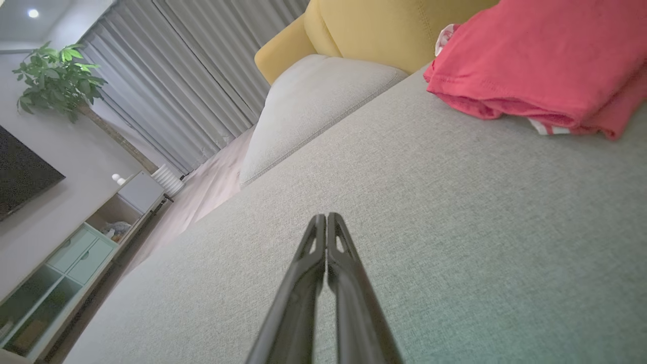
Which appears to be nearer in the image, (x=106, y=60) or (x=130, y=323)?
(x=130, y=323)

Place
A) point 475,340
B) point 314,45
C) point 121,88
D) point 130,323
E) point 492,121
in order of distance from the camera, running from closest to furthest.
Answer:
point 475,340, point 492,121, point 130,323, point 314,45, point 121,88

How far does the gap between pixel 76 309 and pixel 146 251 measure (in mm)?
599

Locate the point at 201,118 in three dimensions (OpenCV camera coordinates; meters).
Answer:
(-1.735, -1.189, 3.498)

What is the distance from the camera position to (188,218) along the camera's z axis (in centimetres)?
204.8

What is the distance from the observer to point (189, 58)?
3117mm

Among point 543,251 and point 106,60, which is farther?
point 106,60

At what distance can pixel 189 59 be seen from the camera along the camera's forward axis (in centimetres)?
312.4

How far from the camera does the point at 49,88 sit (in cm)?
231.4

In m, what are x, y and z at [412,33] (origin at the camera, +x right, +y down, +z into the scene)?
(0.194, -0.370, 0.538)

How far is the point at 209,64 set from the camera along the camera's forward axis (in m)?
3.18

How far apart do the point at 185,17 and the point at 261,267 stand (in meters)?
3.84

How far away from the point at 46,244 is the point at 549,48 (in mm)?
2941

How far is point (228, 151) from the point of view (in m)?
3.20

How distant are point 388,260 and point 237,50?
3.75 meters

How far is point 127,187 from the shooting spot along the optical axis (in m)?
2.45

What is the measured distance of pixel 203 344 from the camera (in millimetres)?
228
